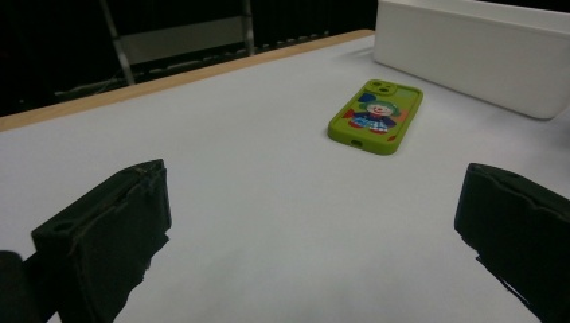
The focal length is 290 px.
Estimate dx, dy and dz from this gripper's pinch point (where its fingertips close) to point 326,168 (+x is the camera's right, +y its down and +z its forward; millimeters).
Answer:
(29, -1, 161)

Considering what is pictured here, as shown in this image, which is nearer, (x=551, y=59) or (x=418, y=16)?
(x=551, y=59)

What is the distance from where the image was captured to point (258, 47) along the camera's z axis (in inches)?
99.49

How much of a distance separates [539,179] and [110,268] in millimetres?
332

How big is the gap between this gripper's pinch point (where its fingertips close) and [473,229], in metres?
0.057

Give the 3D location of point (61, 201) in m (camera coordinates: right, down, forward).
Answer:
(-0.189, 0.033, 0.244)

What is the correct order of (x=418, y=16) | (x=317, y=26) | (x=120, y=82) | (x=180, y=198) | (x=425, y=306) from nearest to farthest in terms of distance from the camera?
(x=425, y=306) → (x=180, y=198) → (x=418, y=16) → (x=120, y=82) → (x=317, y=26)

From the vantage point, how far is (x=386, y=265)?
0.195m

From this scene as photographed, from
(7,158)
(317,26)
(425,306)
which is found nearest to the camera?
(425,306)

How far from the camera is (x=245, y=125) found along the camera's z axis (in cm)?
33.7

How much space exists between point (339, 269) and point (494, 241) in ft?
0.456

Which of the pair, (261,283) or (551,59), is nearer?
(261,283)

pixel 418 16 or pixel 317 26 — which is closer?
pixel 418 16

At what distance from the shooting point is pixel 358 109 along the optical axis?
34.3cm

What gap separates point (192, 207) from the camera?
9.36 inches

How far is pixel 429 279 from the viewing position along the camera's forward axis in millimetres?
187

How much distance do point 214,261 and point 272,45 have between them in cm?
263.7

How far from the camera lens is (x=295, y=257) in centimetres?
20.1

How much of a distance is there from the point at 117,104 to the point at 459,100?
44.9cm

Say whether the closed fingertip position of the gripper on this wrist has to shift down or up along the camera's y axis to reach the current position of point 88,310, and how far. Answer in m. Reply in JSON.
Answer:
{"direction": "down", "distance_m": 0.023}

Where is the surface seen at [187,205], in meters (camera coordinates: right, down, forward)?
(-0.080, 0.035, 0.239)

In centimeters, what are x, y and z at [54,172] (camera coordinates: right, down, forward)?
(-21.8, 1.0, 27.3)

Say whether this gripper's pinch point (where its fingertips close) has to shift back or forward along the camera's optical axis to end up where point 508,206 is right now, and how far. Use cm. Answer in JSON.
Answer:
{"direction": "back", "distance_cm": 5.2}

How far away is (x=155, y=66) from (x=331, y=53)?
1.880 metres

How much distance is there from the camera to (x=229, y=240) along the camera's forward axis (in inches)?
8.36

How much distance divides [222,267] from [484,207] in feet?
0.547

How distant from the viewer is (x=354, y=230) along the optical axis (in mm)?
218
